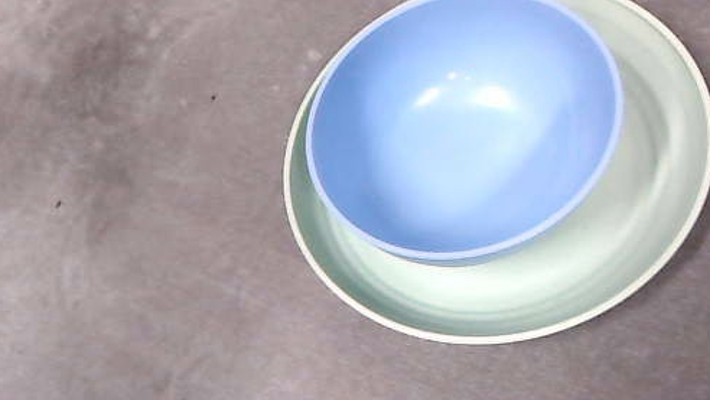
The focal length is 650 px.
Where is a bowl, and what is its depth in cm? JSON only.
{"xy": [465, 120], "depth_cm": 35.5}
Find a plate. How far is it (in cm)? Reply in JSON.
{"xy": [638, 230], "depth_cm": 29.8}
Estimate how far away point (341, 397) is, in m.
0.322
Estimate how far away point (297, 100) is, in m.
0.393
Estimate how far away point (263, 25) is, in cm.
42.1
